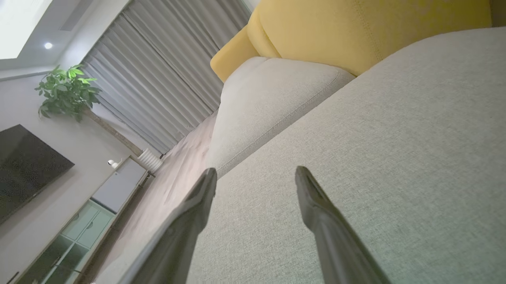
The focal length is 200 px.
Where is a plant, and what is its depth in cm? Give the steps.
Pixel: (67, 91)
Opposite edges: (44, 116), (85, 77)
Size in the image = √((85 − 44)² + (116 − 77)²) = 57 px
Real size ≈ 74.6 cm
Depth = focal length × real size / size in the image = 200 × 74.6 / 57 = 261.8 cm
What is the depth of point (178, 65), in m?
3.326
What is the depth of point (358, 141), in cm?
23.6
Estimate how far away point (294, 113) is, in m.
0.545
